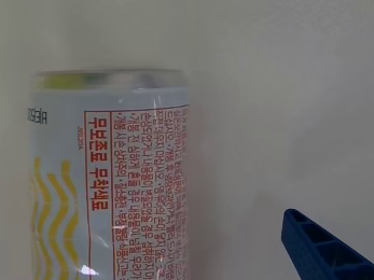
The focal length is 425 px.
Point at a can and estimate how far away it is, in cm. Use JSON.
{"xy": [112, 265], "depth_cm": 11.9}
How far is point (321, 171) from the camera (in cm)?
14.8
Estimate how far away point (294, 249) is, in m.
0.13
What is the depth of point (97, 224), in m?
0.12
